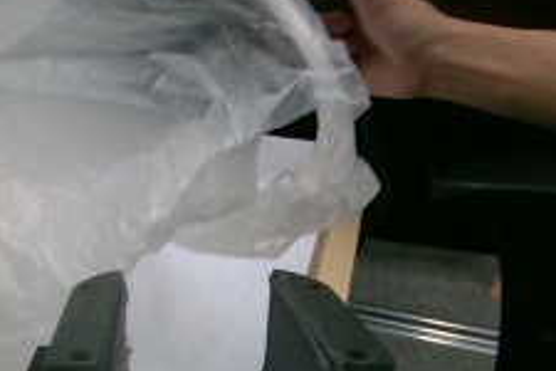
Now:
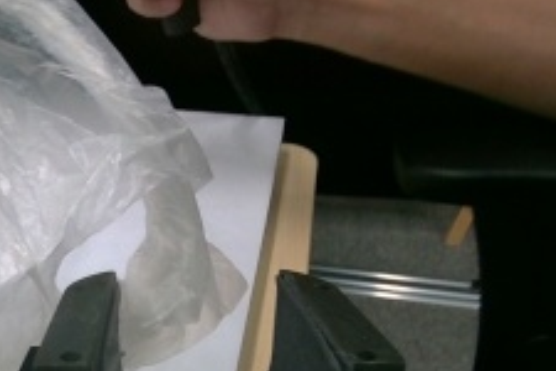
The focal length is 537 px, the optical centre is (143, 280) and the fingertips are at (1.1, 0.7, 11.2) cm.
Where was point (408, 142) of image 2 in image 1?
[442, 161]
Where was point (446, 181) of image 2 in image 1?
[471, 191]
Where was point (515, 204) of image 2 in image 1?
[536, 215]
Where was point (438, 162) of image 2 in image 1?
[467, 177]
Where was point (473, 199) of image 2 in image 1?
[495, 209]
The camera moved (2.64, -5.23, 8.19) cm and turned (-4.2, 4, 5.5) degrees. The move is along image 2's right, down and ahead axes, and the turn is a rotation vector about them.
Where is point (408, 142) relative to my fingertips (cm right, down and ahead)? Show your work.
In image 1: (442, 161)
Lens distortion: small
Without the rotation = (442, 161) rotated by (4.2, -4, -5.5) degrees = (386, 98)
Disparity in y = 98 − 142 = -44 px
Pixels from centre = 98 − 280 = -182 px
Depth = (focal length × move down − pixels from centre × move ahead) / disparity = (537 × (-5.23) − (-182) × 8.19) / (-44) = (-2808.51 − (-1490.58)) / (-44) = -1317.93 / (-44) = 30.0 cm
Right of the camera ≈ 15.0 cm
Down from the camera ≈ -7.8 cm
From the fingertips = (right, down, depth) − fingertips = (15.0, -7.8, 30.0) − (1.1, 0.7, 11.2) = (13.9, -8.5, 18.8) cm
Is that point where the fingertips would close? no
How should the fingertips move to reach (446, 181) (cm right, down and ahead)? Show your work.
In image 1: (471, 191)
Lens distortion: small
Without the rotation = (471, 191) rotated by (4.2, -4, -5.5) degrees = (415, 125)
Disparity in y = 125 − 181 = -56 px
Pixels from centre = 125 − 280 = -155 px
Depth = (focal length × move down − pixels from centre × move ahead) / disparity = (537 × (-5.23) − (-155) × 8.19) / (-56) = (-2808.51 − (-1269.45)) / (-56) = -1539.06 / (-56) = 27.5 cm
Right of the camera ≈ 15.7 cm
Down from the camera ≈ -5.1 cm
From the fingertips = (right, down, depth) − fingertips = (15.7, -5.1, 27.5) − (1.1, 0.7, 11.2) = (14.6, -5.8, 16.3) cm
Is that point where the fingertips would close? no
